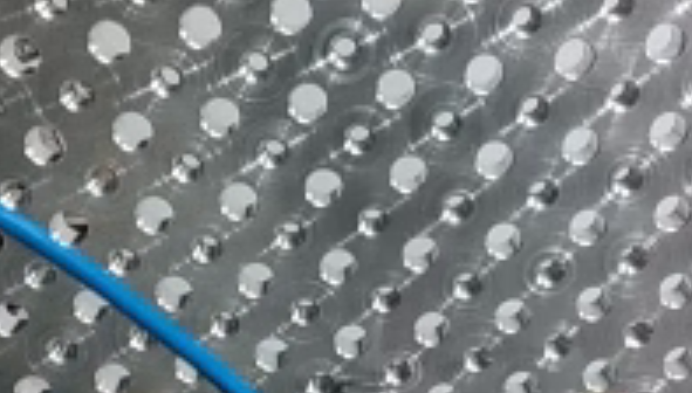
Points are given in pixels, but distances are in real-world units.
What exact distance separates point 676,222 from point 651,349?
3.4 cm

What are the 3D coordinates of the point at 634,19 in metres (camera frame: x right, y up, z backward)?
(0.064, 0.039, -0.237)

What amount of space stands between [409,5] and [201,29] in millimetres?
46

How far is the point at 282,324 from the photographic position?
0.257 meters

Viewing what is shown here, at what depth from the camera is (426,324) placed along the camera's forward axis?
0.261m

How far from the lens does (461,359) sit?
0.863 feet

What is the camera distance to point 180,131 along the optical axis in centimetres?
24.3

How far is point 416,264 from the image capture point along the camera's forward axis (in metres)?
0.255

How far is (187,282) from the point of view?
254 mm

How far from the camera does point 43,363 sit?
0.850 ft

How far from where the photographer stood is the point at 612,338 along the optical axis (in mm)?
262

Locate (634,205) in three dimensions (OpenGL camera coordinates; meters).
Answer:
(0.068, -0.002, -0.251)

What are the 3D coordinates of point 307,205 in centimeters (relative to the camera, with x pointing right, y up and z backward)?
(-0.9, -0.2, -24.8)

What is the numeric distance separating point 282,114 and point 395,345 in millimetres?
64

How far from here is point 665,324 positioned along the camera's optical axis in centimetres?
26.1

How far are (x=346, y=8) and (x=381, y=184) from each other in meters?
0.041

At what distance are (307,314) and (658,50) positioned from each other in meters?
0.102
